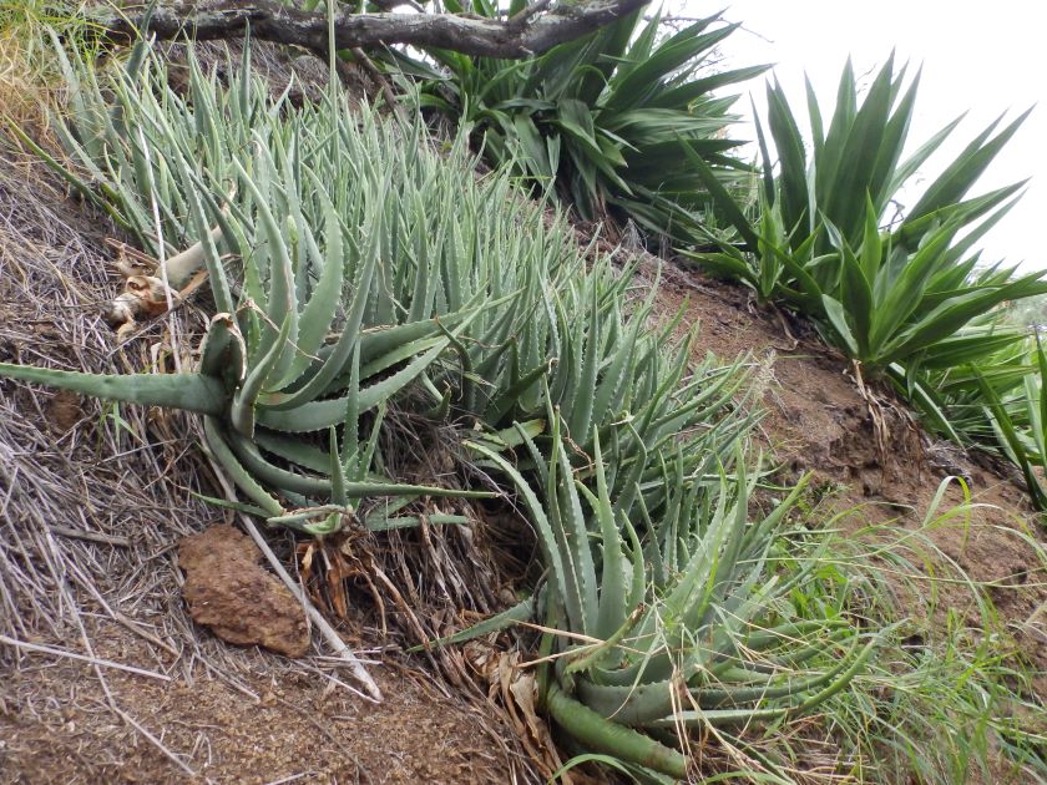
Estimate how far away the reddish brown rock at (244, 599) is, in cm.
127.6
